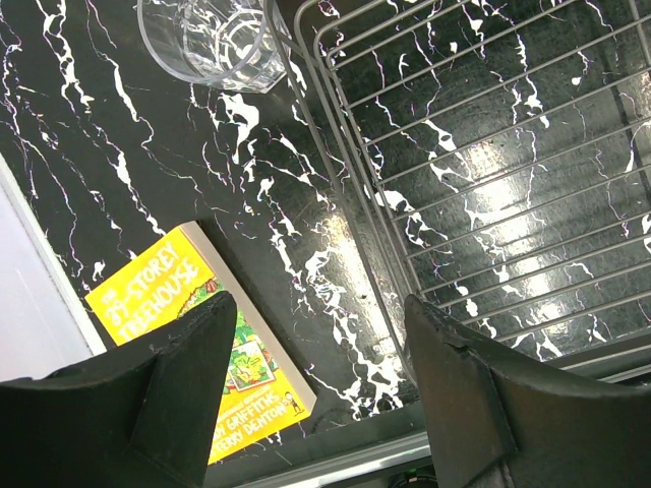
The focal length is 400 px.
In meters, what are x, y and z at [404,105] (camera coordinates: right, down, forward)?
(0.060, -0.111, 0.307)

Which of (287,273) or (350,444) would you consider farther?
(350,444)

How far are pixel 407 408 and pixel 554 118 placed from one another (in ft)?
0.876

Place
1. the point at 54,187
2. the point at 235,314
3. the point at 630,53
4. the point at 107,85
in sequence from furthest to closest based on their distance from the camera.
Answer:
the point at 54,187 > the point at 107,85 > the point at 630,53 > the point at 235,314

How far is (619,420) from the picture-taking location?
0.047 meters

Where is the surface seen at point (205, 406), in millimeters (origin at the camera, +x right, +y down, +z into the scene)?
(-34, 44, 111)

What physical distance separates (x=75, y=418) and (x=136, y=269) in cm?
32.4

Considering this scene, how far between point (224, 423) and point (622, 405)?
14.61 inches

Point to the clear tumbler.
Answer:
(216,40)

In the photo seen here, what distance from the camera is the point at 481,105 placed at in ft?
0.975

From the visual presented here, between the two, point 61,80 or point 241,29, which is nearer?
point 241,29

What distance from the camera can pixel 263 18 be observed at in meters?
0.233

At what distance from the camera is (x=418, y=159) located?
31.2 cm

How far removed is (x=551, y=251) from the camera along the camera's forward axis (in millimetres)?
307

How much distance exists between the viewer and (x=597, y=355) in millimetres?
316

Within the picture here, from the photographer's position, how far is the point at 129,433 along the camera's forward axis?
68 millimetres

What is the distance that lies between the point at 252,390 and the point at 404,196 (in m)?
0.213

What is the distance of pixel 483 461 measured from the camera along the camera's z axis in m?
0.077
